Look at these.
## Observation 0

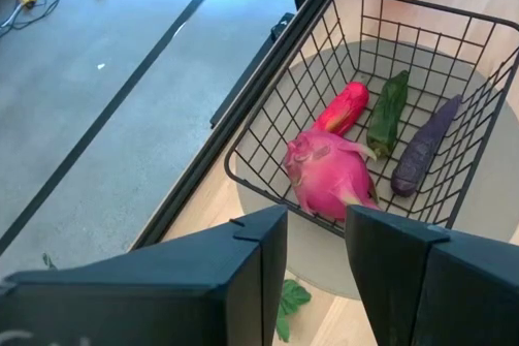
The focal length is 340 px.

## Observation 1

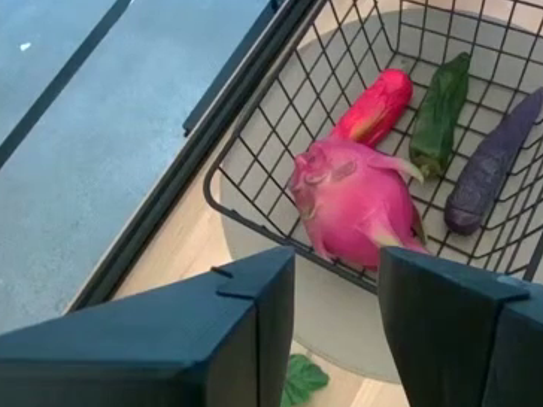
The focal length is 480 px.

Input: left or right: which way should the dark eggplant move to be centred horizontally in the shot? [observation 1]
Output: Left
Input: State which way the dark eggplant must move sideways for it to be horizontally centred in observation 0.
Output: Left
